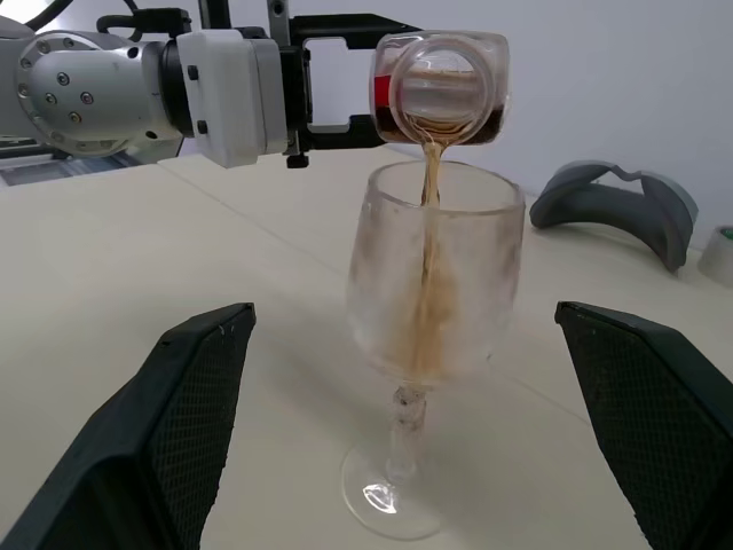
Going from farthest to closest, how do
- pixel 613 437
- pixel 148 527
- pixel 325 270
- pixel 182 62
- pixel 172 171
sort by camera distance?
pixel 172 171, pixel 325 270, pixel 182 62, pixel 613 437, pixel 148 527

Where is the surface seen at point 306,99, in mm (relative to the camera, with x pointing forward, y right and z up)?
(202, -24, 79)

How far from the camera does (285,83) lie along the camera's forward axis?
0.624 feet

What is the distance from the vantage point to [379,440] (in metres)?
0.27

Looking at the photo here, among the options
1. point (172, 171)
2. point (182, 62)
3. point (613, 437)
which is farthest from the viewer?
point (172, 171)

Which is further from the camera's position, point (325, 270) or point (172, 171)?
point (172, 171)

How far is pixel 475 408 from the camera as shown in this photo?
297 millimetres

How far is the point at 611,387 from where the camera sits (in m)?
0.08

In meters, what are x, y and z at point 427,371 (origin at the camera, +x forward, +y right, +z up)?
(0.186, 0.027, -0.040)

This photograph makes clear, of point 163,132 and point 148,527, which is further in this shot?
point 163,132

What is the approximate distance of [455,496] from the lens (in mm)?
245

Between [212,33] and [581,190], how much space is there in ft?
1.58

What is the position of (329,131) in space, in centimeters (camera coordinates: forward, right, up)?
(22.0, -1.5, 7.0)

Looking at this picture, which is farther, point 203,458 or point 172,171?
point 172,171

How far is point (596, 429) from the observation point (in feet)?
0.29

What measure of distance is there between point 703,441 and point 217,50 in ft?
0.62

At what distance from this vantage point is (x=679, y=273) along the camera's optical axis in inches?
19.14

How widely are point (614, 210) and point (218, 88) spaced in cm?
48.8

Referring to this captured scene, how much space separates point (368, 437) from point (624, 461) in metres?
0.21

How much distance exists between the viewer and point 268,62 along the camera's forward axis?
0.592ft

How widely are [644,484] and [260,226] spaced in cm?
49.7

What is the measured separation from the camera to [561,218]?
0.56 m

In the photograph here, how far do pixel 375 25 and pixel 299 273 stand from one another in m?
0.27
